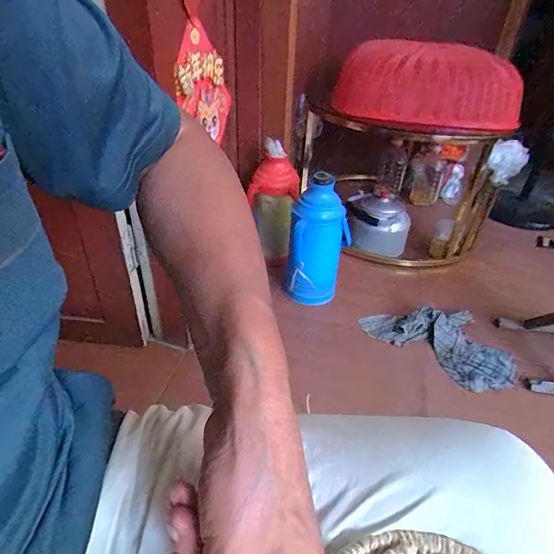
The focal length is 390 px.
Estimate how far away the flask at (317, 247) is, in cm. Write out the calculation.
Endpoints: (327, 172), (313, 305)
Physical span: about 38.6 cm
Span in pixels = sqrt((327 - 313)^2 + (305 - 172)^2) = 134 px
Depth = focal length * physical span / span in pixels = 390 * 38.6 / 134 = 112.3 cm
